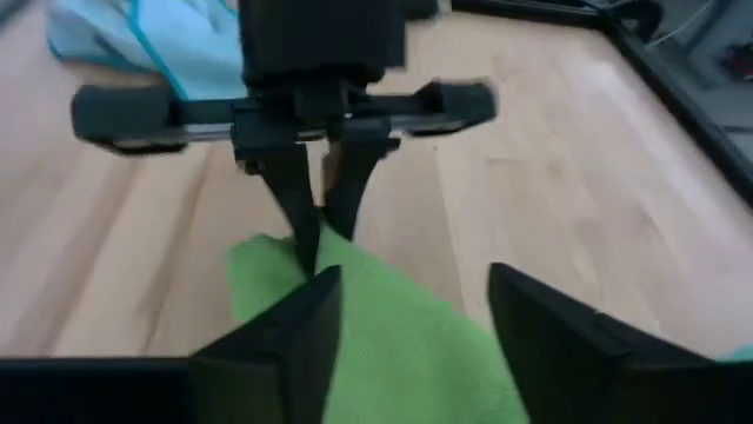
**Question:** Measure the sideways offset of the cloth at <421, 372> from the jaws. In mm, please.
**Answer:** right: 13 millimeters

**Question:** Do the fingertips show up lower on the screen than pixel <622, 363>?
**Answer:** no

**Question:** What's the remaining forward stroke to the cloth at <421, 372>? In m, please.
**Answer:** ~0.07 meters

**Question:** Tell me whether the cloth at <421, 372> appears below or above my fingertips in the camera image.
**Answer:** below

